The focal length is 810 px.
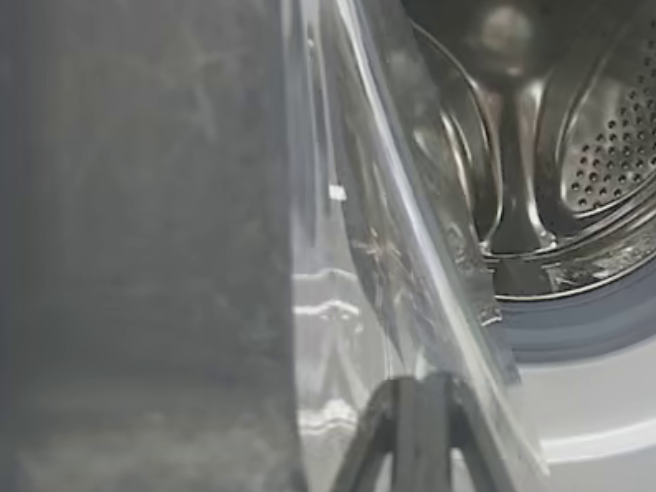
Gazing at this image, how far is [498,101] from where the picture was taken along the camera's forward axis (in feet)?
2.904

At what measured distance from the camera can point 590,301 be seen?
578 mm

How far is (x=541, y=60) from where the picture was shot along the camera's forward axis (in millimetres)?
864

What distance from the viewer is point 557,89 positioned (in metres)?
0.872

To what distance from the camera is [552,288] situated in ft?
1.985

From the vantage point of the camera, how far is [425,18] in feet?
2.764
